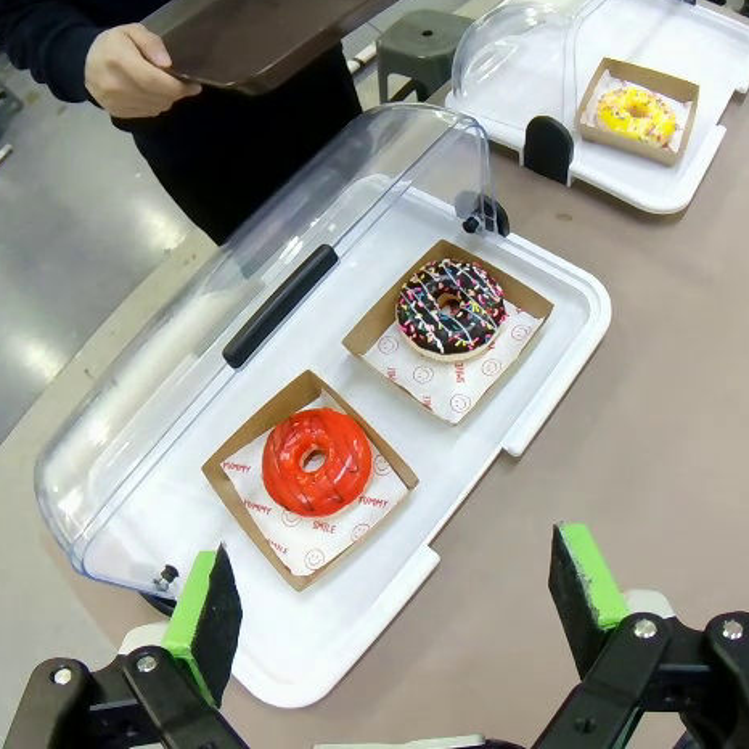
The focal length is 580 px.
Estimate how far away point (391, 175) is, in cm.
38.3
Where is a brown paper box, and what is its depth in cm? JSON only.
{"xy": [671, 85], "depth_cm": 59.2}
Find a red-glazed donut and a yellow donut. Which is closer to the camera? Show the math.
Red-glazed donut: pixel (317, 431), depth ≈ 46.6 cm
Yellow donut: pixel (630, 113), depth ≈ 57.2 cm
Comparison: 46.6 < 57.2
Closer to the camera: red-glazed donut
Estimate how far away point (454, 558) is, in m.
0.446
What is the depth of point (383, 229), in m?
0.582
